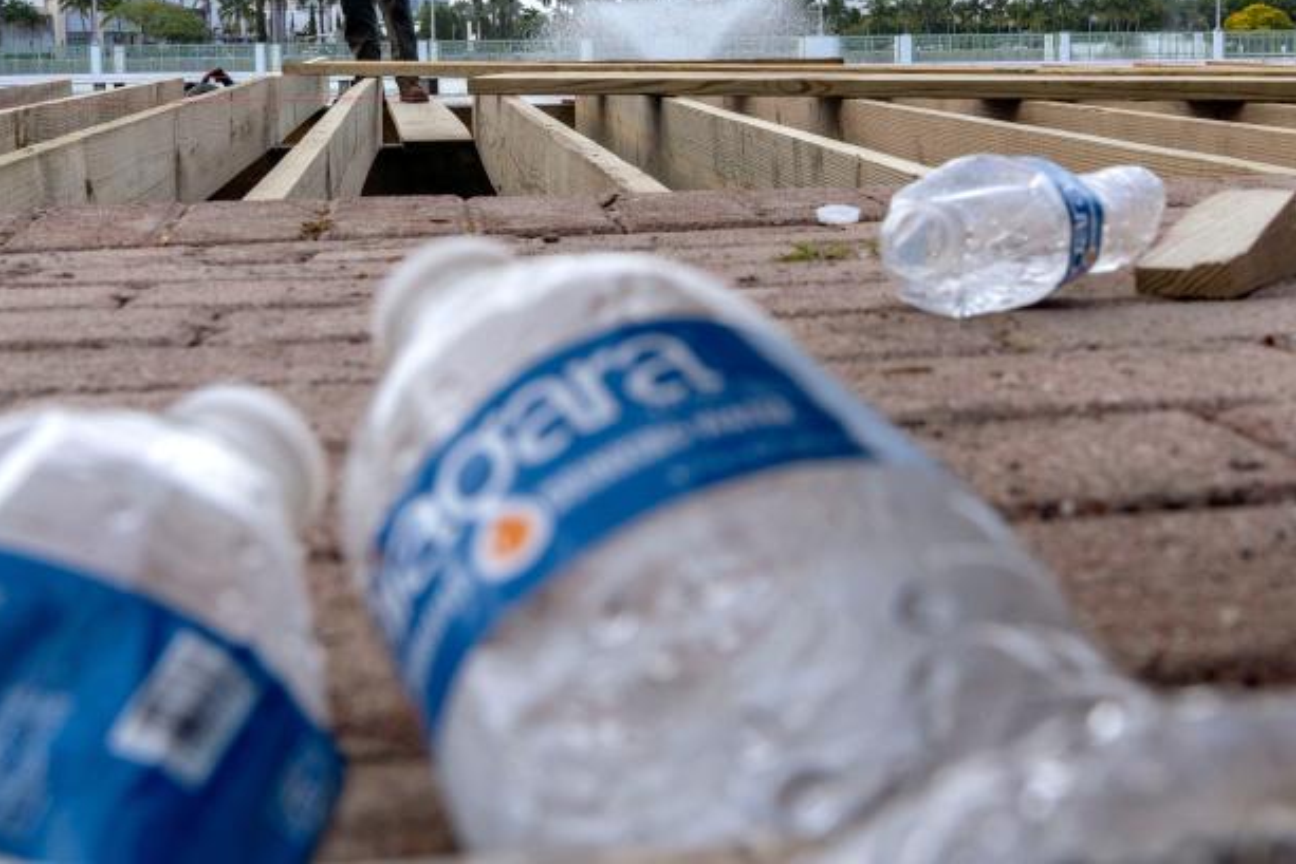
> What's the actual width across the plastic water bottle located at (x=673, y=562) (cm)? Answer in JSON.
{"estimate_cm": 7.0}
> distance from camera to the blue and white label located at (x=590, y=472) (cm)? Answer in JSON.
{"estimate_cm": 25.9}
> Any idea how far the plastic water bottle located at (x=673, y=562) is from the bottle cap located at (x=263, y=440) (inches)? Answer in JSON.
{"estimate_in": 2.6}
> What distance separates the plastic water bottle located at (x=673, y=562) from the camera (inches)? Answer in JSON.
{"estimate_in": 10.3}
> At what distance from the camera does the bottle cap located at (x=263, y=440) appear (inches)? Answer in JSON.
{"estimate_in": 11.5}
